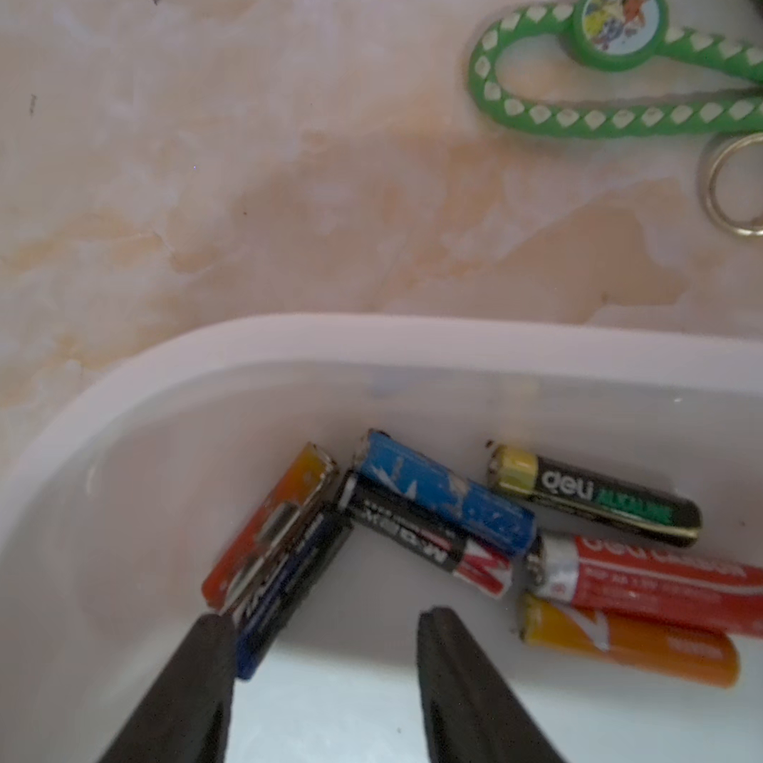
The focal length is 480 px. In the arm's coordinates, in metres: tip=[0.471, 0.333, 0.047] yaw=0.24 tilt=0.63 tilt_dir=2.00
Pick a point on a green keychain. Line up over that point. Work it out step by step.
Green keychain: pixel (630, 115)
Spot straight below the gripper: (337, 610)
Gap right in the picture: about 0.075 m
Gap up in the picture: about 0.116 m
Picture right, in the arm's axes = (cos(yaw), sin(yaw)) = (cos(0.24), sin(0.24)) = (0.971, 0.238)
Picture up, in the arm's axes = (-sin(yaw), cos(yaw)) = (-0.238, 0.971)
Move = gap right * picture right + gap up * picture up = 0.075 * (0.971, 0.238) + 0.116 * (-0.238, 0.971) = (0.045, 0.130) m
Goal = tip + move = (0.471, 0.333) + (0.045, 0.130) = (0.516, 0.463) m
Length of the move = sqrt(0.045^2 + 0.130^2) = 0.138 m
Lined up before moving (within 0.02 m)? 0.138 >= 0.02, so no
